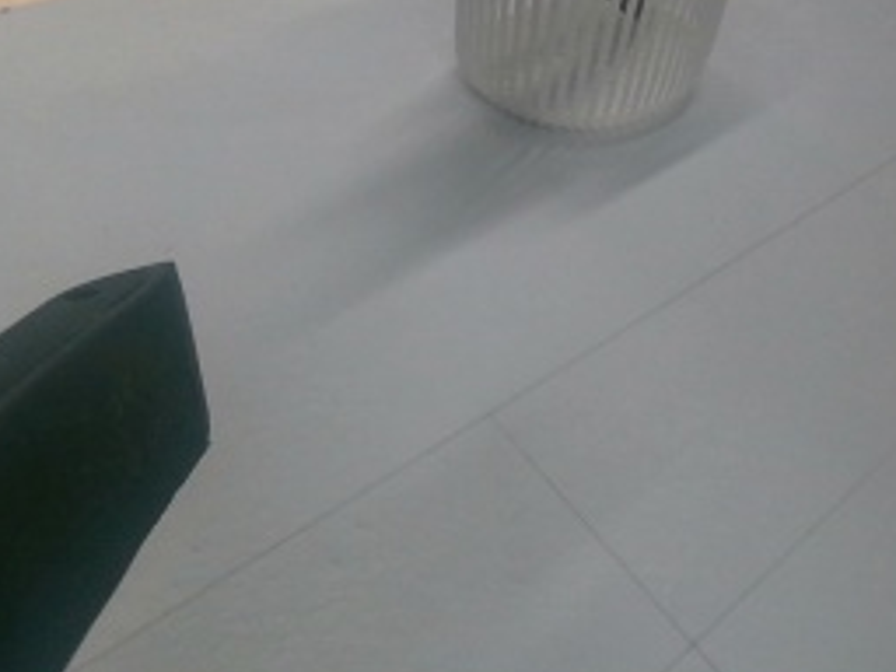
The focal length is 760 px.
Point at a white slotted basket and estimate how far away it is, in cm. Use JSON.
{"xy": [586, 15], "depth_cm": 28.6}
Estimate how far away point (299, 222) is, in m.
0.29
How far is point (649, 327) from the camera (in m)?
0.28
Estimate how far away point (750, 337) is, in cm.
28.2
